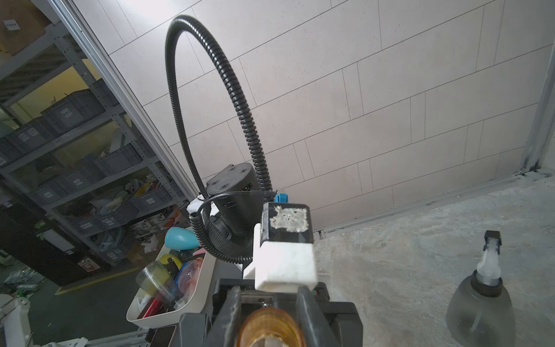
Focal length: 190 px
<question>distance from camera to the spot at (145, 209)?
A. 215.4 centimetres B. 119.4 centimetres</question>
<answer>A. 215.4 centimetres</answer>
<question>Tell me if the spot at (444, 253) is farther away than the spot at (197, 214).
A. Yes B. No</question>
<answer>A. Yes</answer>
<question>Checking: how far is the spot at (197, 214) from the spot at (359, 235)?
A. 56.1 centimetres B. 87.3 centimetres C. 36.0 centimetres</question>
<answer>A. 56.1 centimetres</answer>
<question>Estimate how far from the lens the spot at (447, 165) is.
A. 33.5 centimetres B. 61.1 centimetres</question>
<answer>B. 61.1 centimetres</answer>
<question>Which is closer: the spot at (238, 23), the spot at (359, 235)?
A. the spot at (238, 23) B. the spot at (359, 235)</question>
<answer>A. the spot at (238, 23)</answer>
